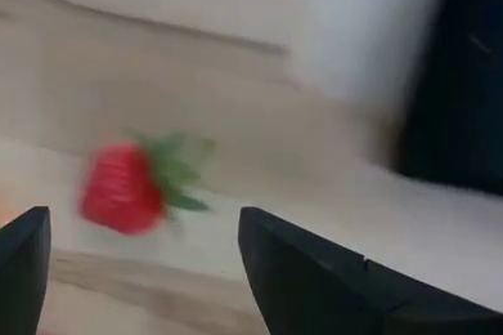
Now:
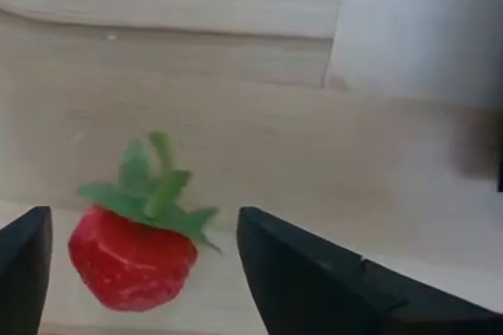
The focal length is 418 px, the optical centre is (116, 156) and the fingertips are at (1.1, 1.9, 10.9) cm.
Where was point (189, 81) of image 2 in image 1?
[187, 69]
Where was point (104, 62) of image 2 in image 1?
[125, 45]
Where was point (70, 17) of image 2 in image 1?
[104, 7]
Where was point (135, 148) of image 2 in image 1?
[139, 115]
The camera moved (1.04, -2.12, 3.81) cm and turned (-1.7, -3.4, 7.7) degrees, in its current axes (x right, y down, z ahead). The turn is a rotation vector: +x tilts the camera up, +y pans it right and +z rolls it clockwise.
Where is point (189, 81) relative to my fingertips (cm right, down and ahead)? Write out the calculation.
Same point in image 1: (187, 69)
Lens distortion: small
With the camera's turn undone = (187, 69) rotated by (1.7, 3.4, -7.7) degrees = (200, 44)
Disparity in y = 44 − 81 = -37 px
Pixels from centre = 44 − 156 = -112 px
Depth = (focal length × move down − pixels from centre × move ahead) / disparity = (418 × (-2.12) − (-112) × 3.81) / (-37) = (-886.16 − (-426.72)) / (-37) = -459.44 / (-37) = 12.4 cm
Right of the camera = (x − centre x) × depth / focal length = (189 − 116) × 12.4 / 418 = 2.2 cm
Down from the camera = (y − centre y) × depth / focal length = (81 − 156) × 12.4 / 418 = -2.2 cm
From the fingertips = (right, down, depth) − fingertips = (2.2, -2.2, 12.4) − (1.1, 1.9, 10.9) = (1.1, -4.1, 1.5) cm
Would the fingertips close on that exact spot? no
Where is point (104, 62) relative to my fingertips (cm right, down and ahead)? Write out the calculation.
Same point in image 1: (125, 45)
Lens distortion: small
With the camera's turn undone = (125, 45) rotated by (1.7, 3.4, -7.7) degrees = (134, 30)
Disparity in y = 30 − 62 = -32 px
Pixels from centre = 30 − 156 = -126 px
Depth = (focal length × move down − pixels from centre × move ahead) / disparity = (418 × (-2.12) − (-126) × 3.81) / (-32) = (-886.16 − (-480.06)) / (-32) = -406.1 / (-32) = 12.7 cm
Right of the camera = (x − centre x) × depth / focal length = (104 − 116) × 12.7 / 418 = -0.4 cm
Down from the camera = (y − centre y) × depth / focal length = (62 − 156) × 12.7 / 418 = -2.9 cm
From the fingertips = (right, down, depth) − fingertips = (-0.4, -2.9, 12.7) − (1.1, 1.9, 10.9) = (-1.5, -4.8, 1.8) cm
Would the fingertips close on that exact spot? no
